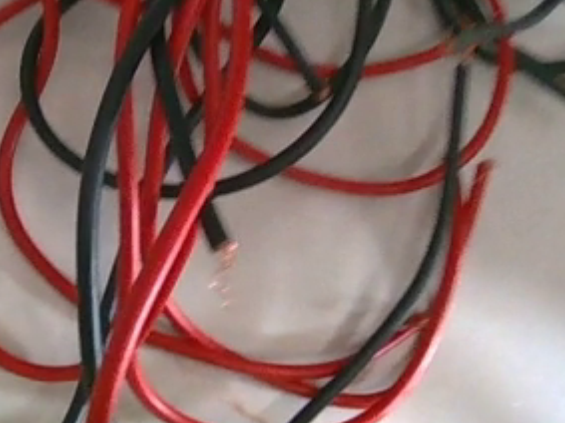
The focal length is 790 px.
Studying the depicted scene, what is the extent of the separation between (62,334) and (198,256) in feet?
0.108

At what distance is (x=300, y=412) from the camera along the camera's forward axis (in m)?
0.167

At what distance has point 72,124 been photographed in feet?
0.535

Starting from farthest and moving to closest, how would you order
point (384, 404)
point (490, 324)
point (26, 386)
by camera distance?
point (490, 324), point (384, 404), point (26, 386)

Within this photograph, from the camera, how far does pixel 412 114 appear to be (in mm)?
195

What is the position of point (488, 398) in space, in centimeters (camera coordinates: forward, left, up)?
(18.7, -4.6, -4.2)

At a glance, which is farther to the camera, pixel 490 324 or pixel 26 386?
pixel 490 324

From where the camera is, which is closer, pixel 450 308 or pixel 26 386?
pixel 26 386

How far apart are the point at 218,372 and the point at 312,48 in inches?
3.11

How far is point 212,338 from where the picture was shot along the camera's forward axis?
165 mm

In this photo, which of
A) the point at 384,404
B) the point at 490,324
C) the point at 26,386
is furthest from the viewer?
the point at 490,324

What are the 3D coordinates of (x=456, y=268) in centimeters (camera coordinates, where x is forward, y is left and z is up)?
(18.5, -3.9, -1.3)

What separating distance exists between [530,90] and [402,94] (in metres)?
0.037

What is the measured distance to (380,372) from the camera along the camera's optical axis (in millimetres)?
178

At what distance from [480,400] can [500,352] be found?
0.041 ft

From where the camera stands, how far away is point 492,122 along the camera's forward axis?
0.197 metres

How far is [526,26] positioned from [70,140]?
0.117 meters

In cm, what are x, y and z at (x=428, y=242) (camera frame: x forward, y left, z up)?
(19.0, -3.3, -0.7)

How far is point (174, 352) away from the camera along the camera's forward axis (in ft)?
0.525

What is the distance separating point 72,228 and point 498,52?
0.367 ft

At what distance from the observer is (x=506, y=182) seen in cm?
20.1

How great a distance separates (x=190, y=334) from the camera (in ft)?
0.529
